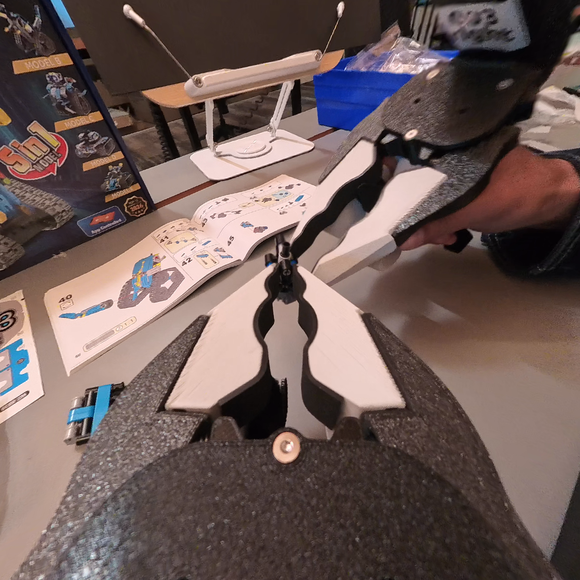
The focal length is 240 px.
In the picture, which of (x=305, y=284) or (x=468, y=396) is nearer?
(x=305, y=284)

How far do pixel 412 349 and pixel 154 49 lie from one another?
0.444m

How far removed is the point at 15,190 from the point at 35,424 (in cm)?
24.6

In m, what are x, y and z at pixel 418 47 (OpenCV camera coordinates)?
(0.253, -0.476, 0.478)

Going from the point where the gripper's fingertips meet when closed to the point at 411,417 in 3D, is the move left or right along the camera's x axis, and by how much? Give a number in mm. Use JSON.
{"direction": "right", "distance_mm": 31}

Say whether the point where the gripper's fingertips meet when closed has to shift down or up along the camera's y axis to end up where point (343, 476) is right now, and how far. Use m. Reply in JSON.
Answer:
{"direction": "down", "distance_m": 0.051}

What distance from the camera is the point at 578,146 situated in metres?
0.389

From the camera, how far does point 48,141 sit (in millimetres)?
258

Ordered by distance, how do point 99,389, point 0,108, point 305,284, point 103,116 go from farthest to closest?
point 103,116, point 0,108, point 99,389, point 305,284

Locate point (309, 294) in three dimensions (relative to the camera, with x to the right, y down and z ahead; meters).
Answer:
(0.008, 0.002, 0.107)

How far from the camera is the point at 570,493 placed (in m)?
0.133

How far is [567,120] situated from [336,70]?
445 millimetres

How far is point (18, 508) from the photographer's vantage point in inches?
5.92

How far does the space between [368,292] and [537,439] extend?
14.6cm

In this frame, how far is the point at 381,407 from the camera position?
0.064 meters

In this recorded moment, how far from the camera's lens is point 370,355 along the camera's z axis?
78 mm

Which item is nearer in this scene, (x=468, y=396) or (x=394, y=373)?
(x=394, y=373)

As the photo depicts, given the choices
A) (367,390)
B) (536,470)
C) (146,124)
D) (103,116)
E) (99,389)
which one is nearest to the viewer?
(367,390)

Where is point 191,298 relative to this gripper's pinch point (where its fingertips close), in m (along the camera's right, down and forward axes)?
(-0.103, 0.024, 0.100)

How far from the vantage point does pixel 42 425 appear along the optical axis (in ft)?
0.597

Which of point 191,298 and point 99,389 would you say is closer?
point 99,389

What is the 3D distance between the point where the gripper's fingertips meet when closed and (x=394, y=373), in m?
0.095

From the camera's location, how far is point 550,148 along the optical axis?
1.269 feet

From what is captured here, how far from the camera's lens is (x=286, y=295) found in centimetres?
15.4

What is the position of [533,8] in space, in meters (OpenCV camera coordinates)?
(0.101, -0.117, 0.101)

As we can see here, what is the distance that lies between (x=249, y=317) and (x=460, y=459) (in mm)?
71

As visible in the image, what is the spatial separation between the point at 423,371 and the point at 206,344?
0.069 metres
